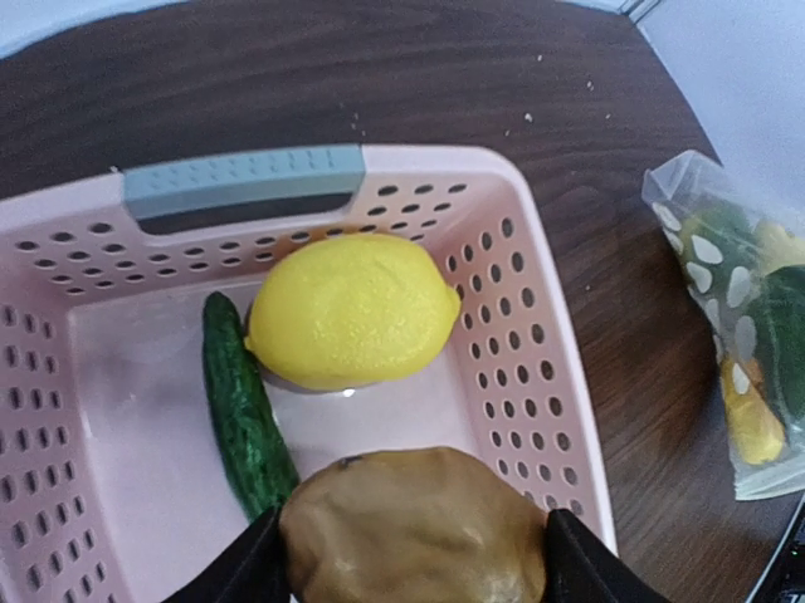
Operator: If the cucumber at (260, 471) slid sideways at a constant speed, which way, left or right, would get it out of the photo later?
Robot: Right.
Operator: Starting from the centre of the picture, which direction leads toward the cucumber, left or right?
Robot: Left.
